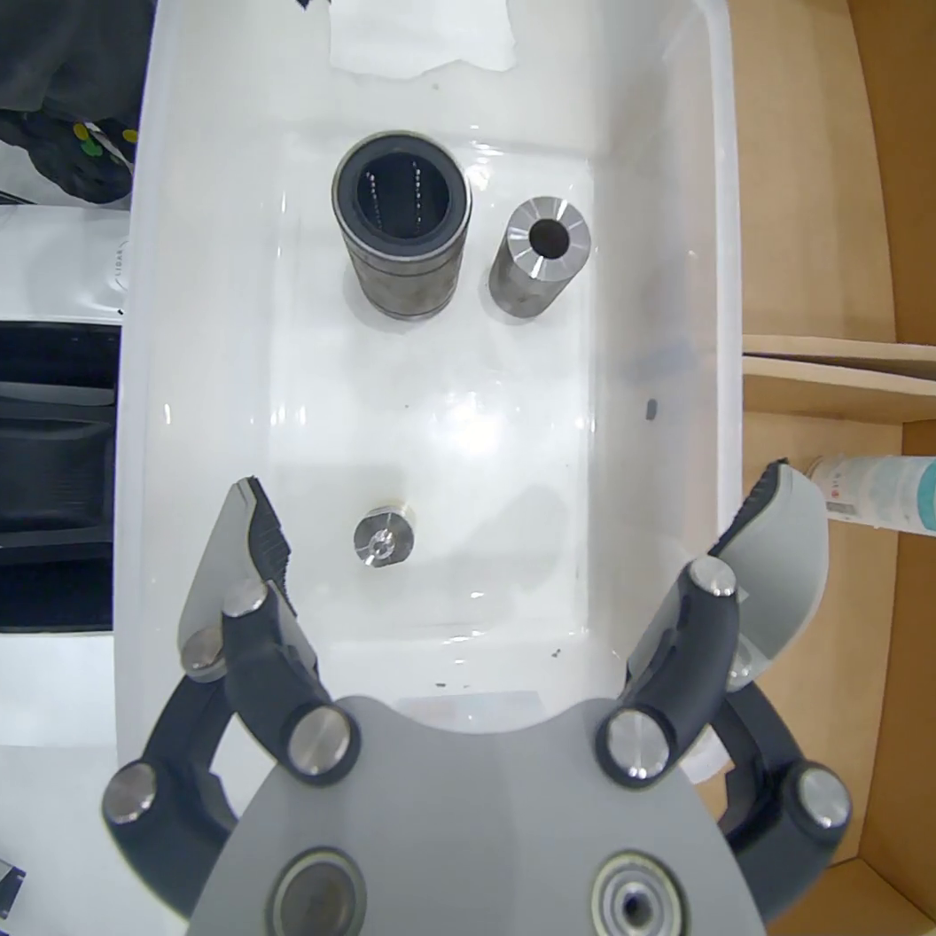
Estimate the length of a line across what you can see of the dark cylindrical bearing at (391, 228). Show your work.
Physical span ≈ 4.9 cm
Opposite edges: (346, 244), (471, 202)
Span in the image = √((471 - 346)² + (244 - 202)²) = 132 px
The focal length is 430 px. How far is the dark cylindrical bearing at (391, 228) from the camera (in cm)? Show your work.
Depth = focal length · physical span / span in the image = 430 · 4.9 / 132 = 16.0 cm
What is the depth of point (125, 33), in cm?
32.6
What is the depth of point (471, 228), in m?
0.228
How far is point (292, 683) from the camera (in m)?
0.069
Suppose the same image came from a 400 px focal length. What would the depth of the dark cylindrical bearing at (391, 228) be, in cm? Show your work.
Depth = focal length · physical span / span in the image = 400 · 4.9 / 132 = 14.8 cm
